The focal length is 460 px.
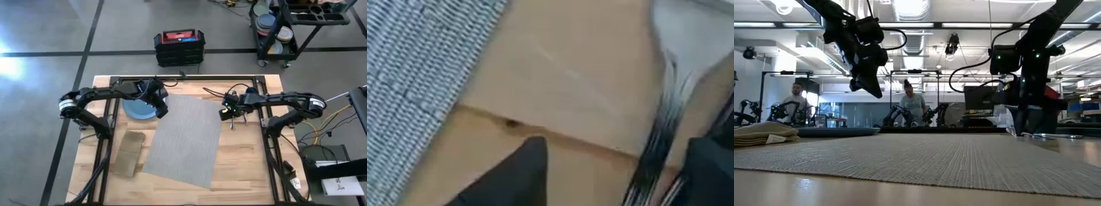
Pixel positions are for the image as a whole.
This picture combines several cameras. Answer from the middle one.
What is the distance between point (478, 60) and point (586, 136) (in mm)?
32

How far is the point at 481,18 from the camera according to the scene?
10.9 cm

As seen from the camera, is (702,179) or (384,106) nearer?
(702,179)

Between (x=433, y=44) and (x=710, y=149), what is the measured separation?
6.8 cm

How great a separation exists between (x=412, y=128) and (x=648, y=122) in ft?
0.189

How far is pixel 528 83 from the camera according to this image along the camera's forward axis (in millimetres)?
110

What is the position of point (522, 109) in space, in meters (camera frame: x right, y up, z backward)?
(-0.006, -0.002, -0.112)

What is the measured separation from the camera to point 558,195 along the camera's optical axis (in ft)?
0.378

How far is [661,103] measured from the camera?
0.352ft

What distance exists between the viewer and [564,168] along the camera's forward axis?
0.373 ft

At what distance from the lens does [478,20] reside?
0.358 feet

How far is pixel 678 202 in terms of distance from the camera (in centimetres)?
11.2

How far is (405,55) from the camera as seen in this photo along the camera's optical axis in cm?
11.3

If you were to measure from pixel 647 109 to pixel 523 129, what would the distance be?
0.030 m

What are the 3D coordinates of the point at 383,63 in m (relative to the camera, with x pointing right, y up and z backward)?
(-0.040, 0.010, -0.114)
